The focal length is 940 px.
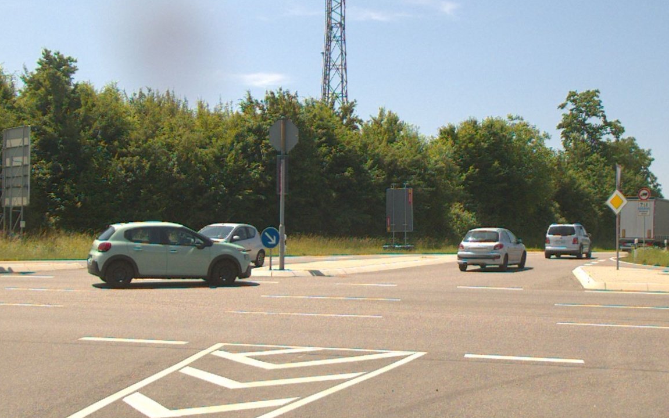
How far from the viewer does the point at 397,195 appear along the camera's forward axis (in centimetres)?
6250

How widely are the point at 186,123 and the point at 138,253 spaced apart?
38.9 meters

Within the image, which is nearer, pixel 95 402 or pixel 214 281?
pixel 95 402

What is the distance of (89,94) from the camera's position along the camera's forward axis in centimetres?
6114

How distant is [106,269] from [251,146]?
4019 centimetres

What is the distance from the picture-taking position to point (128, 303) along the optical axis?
1856cm

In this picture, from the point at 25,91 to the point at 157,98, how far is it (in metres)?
9.02

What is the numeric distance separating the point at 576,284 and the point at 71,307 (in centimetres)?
1339

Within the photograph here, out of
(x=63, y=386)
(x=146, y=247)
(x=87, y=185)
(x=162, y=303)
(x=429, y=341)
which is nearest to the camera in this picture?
(x=63, y=386)

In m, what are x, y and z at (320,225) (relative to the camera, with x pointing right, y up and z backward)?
(-0.94, -1.09, -64.42)

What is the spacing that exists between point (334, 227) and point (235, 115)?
10218 millimetres

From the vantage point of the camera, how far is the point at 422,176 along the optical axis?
2927 inches

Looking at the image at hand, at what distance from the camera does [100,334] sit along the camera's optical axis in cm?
1369

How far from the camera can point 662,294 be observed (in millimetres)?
21550

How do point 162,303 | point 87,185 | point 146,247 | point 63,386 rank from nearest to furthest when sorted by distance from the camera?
point 63,386
point 162,303
point 146,247
point 87,185

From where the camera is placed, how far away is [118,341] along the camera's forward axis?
12.8 metres

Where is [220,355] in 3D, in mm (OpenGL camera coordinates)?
(-1420, -1732, -11625)

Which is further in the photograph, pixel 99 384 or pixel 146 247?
pixel 146 247

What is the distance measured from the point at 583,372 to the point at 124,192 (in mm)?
48434

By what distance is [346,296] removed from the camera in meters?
20.2

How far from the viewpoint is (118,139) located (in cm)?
5870

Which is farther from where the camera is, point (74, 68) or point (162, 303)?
point (74, 68)

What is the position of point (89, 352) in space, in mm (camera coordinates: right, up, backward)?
(-3063, -1711, -11687)
